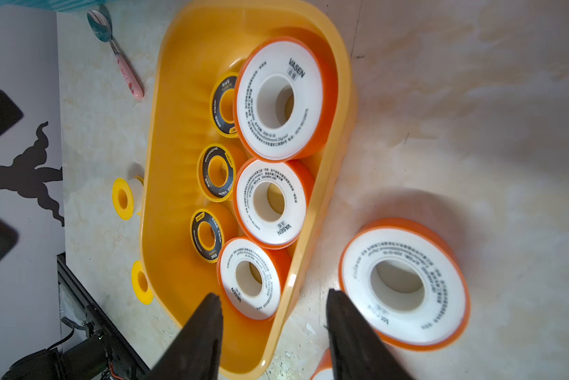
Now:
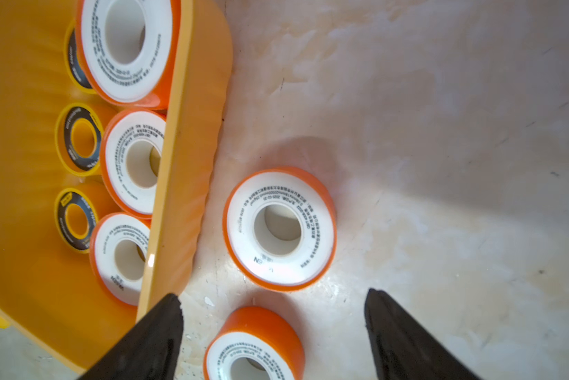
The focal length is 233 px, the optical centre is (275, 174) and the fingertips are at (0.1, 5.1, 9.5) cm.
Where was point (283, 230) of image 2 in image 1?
[393, 278]
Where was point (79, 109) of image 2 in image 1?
[216, 148]
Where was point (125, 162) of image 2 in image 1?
[252, 197]
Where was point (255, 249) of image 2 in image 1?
[370, 297]
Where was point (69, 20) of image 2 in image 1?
[216, 80]
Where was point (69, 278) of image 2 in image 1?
[197, 279]
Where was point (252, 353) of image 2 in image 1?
out of view
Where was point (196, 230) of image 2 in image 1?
[308, 264]
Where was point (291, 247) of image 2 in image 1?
[410, 305]
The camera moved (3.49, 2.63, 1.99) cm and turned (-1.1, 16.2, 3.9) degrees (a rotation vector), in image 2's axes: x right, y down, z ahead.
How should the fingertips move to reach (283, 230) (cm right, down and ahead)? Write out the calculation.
Same point in image 1: (393, 278)
Lens distortion: small
Without the rotation = (393, 278) rotated by (1.1, -16.2, -3.9) degrees = (324, 258)
Parallax in x = 324 - 283 = 41 px
Pixels from centre = 324 - 275 = 49 px
Depth = (focal length * move right - pixels from centre * move ahead) / parallax = (233 * 3.49 - 49 * 1.99) / 41 = (813.17 - 97.51) / 41 = 715.66 / 41 = 17.5 cm
Right of the camera: about 0.6 cm
Down from the camera: about 3.9 cm
Offset = (right, down, depth) - fingertips = (0.6, 3.9, 17.5) - (0.1, 5.1, 9.5) = (0.5, -1.2, 8.0) cm
Is that point where the fingertips would close? no
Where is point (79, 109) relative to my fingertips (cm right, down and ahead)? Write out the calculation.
Same point in image 1: (216, 148)
Lens distortion: small
Without the rotation = (216, 148) rotated by (1.1, -16.2, -3.9) degrees = (136, 147)
Parallax in x = 136 - 79 = 57 px
Pixels from centre = 136 - 275 = -139 px
Depth = (focal length * move right - pixels from centre * move ahead) / parallax = (233 * 3.49 - (-139) * 1.99) / 57 = (813.17 - (-276.61)) / 57 = 1089.78 / 57 = 19.1 cm
Right of the camera: about -16.1 cm
Down from the camera: about -5.0 cm
Offset = (right, down, depth) - fingertips = (-16.1, -5.0, 19.1) - (0.1, 5.1, 9.5) = (-16.2, -10.1, 9.6) cm
Is that point where the fingertips would close? no
